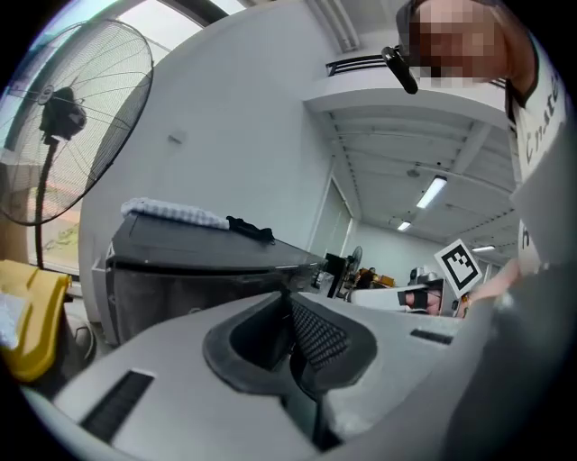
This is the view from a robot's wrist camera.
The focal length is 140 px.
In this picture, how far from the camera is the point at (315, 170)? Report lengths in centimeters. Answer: 177.2 cm
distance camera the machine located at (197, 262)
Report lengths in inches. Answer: 5.3 in
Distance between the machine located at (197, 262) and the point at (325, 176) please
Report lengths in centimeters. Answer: 221.2 cm
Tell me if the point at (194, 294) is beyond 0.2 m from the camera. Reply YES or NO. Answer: NO
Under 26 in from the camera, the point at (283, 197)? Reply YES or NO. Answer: NO
